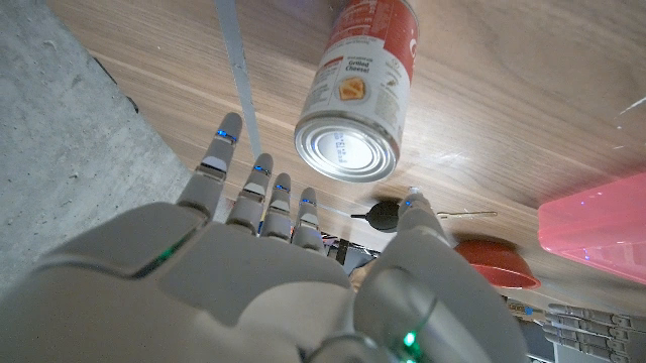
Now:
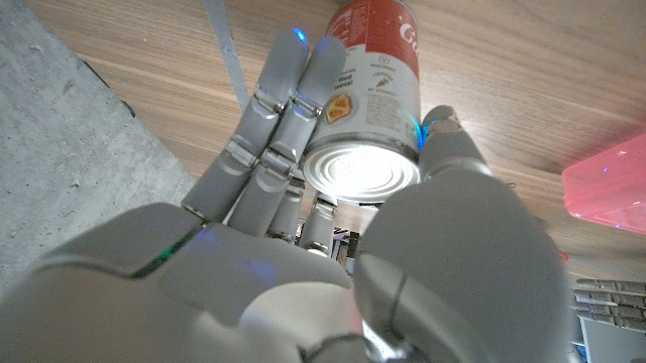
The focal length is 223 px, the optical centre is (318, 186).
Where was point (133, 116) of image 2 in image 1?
[137, 111]
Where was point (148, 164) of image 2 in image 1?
[147, 159]
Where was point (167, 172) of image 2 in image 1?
[164, 167]
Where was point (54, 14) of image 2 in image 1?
[70, 13]
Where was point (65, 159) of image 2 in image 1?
[66, 151]
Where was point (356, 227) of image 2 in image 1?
[346, 235]
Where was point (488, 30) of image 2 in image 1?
[477, 83]
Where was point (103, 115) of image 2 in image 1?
[107, 109]
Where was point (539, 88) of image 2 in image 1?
[520, 135]
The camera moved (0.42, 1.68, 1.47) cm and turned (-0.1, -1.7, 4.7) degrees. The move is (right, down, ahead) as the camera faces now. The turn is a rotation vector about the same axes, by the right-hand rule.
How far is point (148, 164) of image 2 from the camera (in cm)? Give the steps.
Match in image 1: (147, 159)
Lens distortion: small
Corrected for the turn = (147, 159) rotated by (0.1, 1.7, -4.7) degrees = (156, 173)
Parallax in y = 173 − 164 = 9 px, too small to triangulate
Depth by eye ≈ 46.4 cm
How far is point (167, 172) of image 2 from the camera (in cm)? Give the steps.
Match in image 1: (164, 167)
Lens distortion: small
Corrected for the turn = (164, 167) rotated by (0.1, 1.7, -4.7) degrees = (173, 179)
Parallax in y = 179 − 172 = 7 px, too small to triangulate
Depth by eye ≈ 52.6 cm
